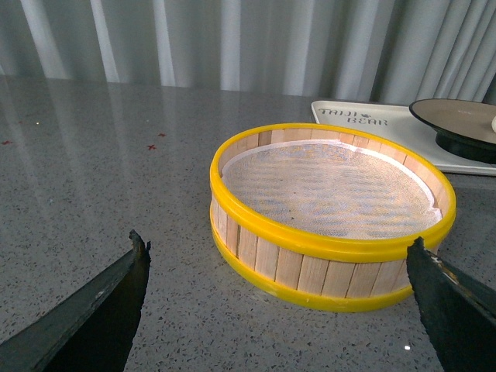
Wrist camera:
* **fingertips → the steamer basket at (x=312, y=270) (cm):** 12.4
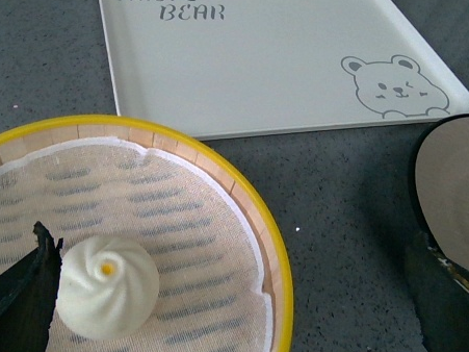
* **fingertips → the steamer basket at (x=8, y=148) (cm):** 20.4
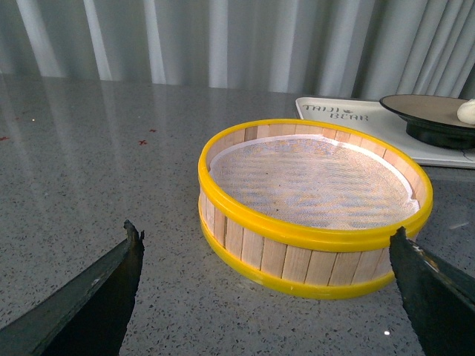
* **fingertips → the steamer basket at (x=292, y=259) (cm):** 12.4
